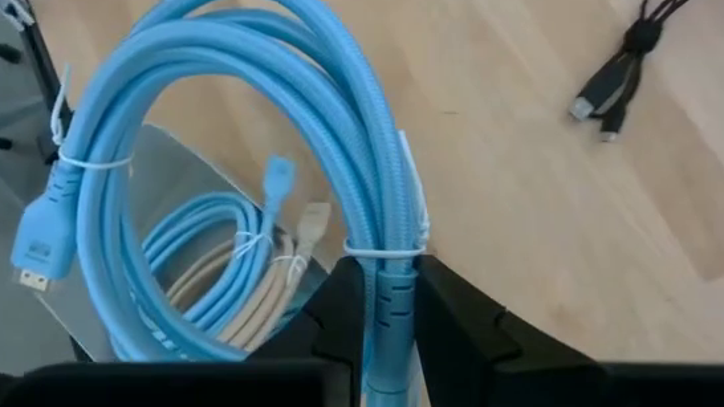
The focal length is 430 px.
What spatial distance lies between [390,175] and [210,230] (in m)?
0.257

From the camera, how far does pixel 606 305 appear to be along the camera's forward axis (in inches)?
11.25

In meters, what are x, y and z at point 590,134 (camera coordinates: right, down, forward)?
(0.156, -0.047, 0.297)

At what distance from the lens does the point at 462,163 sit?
1.018ft

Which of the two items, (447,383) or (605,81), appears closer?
(447,383)

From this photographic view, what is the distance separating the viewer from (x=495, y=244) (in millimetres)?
301

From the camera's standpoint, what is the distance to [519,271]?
11.69 inches

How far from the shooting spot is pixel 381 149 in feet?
0.317

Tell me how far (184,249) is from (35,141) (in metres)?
1.388

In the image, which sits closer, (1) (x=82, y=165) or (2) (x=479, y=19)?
(1) (x=82, y=165)

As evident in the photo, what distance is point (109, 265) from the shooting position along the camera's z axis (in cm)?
13.9

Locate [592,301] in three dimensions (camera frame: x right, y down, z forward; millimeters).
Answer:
(151, 64, 288)

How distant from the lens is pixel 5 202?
1326 millimetres

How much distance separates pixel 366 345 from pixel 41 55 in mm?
451

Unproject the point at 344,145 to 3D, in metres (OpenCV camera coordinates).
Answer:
(-0.004, -0.014, 0.101)

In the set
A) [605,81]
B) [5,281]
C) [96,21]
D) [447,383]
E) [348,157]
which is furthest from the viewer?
[5,281]

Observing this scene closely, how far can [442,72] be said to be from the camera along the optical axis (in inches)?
12.56

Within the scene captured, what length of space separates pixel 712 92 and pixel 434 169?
7.29 inches

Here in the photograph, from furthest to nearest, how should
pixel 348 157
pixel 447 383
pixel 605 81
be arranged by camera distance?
pixel 605 81, pixel 348 157, pixel 447 383

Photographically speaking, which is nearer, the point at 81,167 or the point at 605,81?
the point at 81,167

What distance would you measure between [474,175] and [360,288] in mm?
239

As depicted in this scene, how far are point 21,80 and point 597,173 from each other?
1725 mm

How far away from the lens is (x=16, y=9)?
0.385 m
